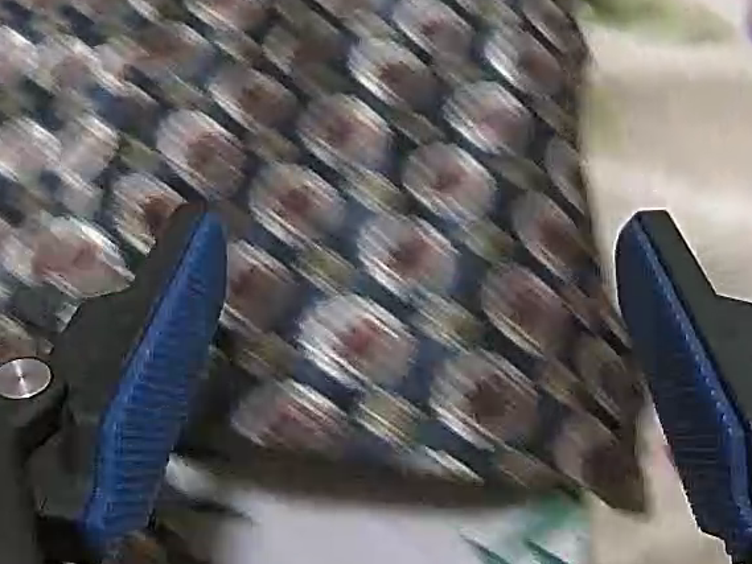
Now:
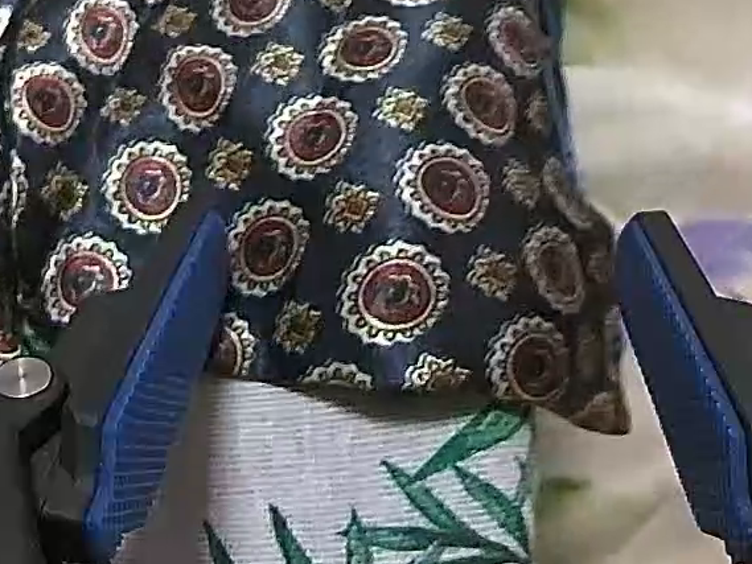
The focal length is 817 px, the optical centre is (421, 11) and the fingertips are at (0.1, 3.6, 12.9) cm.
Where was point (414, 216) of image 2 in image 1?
[497, 329]
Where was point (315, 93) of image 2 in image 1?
[400, 212]
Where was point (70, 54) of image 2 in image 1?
[178, 176]
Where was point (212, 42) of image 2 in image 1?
[305, 165]
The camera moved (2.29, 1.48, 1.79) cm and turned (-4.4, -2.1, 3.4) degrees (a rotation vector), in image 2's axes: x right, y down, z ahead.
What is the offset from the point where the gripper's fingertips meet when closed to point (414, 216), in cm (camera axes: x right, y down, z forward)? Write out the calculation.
In image 1: (497, 329)
Lens distortion: significant, but it mostly cancels in the depth
Without the rotation = (497, 329) rotated by (4.4, 2.1, -3.4) degrees = (541, 254)
Disparity in x = 541 - 414 = 127 px
Pixels from centre = 541 - 421 = 120 px
Depth = (focal length * move right - pixels from centre * move ahead) / disparity = (817 * 2.29 - 120 * 1.79) / 127 = (1870.93 - 214.8) / 127 = 1656.13 / 127 = 13.0 cm
Right of the camera = (x - centre x) * depth / focal length = (414 - 421) * 13.0 / 817 = -0.1 cm
Down from the camera = (y - centre y) * depth / focal length = (216 - 11) * 13.0 / 817 = 3.3 cm
From the fingertips = (right, down, depth) - fingertips = (-0.1, 3.3, 13.0) - (0.1, 3.6, 12.9) = (-0.2, -0.3, 0.1) cm
Between the fingers? yes
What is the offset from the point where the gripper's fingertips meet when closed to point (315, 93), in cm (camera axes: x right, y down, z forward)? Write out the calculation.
In image 1: (400, 212)
Lens distortion: small
Without the rotation = (400, 212) rotated by (4.4, 2.1, -3.4) degrees = (440, 147)
Disparity in x = 440 - 315 = 125 px
Pixels from centre = 440 - 421 = 19 px
Depth = (focal length * move right - pixels from centre * move ahead) / disparity = (817 * 2.29 - 19 * 1.79) / 125 = (1870.93 - 34.01) / 125 = 1836.92 / 125 = 14.7 cm
Right of the camera = (x - centre x) * depth / focal length = (315 - 421) * 14.7 / 817 = -1.9 cm
Down from the camera = (y - centre y) * depth / focal length = (93 - 11) * 14.7 / 817 = 1.5 cm
From the fingertips = (right, down, depth) - fingertips = (-1.9, 1.5, 14.7) - (0.1, 3.6, 12.9) = (-2.0, -2.1, 1.8) cm
Between the fingers? no
